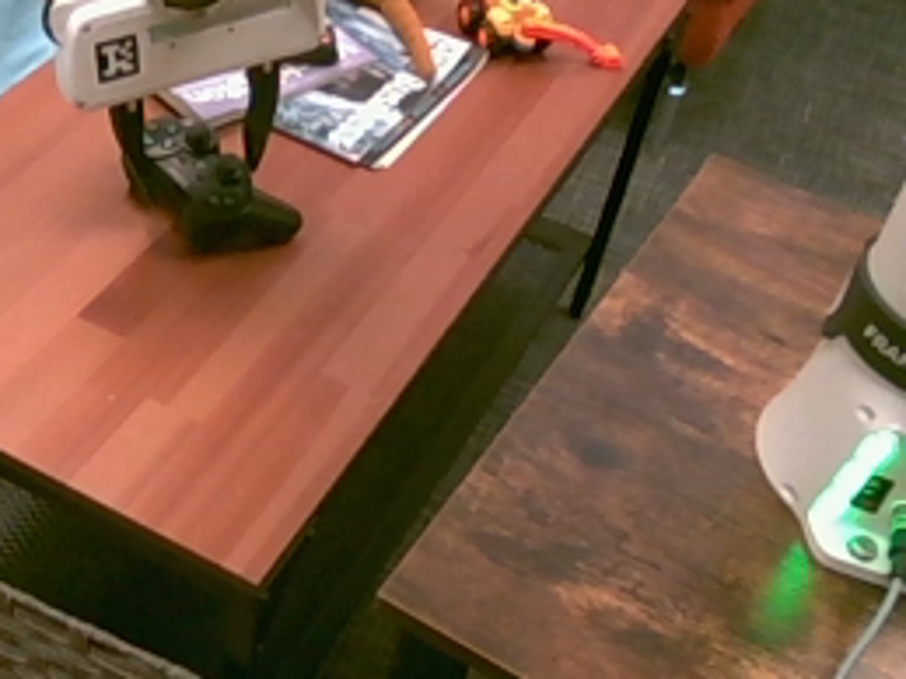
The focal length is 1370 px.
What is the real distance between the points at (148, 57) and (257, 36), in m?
0.083
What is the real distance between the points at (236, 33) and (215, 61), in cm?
2.5
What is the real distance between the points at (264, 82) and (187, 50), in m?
0.077
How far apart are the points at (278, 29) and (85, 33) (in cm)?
14.7
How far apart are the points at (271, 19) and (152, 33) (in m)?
0.090
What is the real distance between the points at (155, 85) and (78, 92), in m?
0.057
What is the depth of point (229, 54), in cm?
98.0
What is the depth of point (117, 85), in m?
0.956
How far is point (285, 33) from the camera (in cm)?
99.0
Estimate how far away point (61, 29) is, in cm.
92.6
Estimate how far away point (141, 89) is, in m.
0.967
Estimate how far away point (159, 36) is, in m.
0.949
